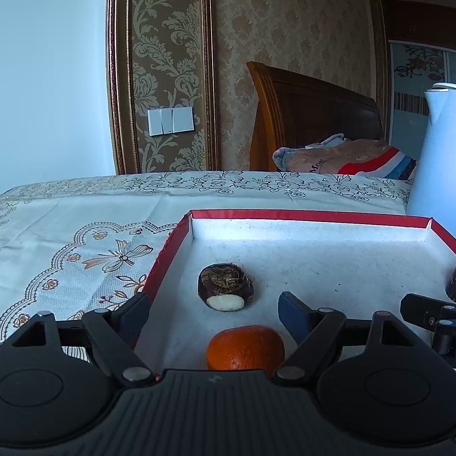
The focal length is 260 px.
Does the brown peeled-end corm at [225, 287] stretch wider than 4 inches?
no
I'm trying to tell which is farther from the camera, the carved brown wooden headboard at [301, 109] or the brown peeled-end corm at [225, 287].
the carved brown wooden headboard
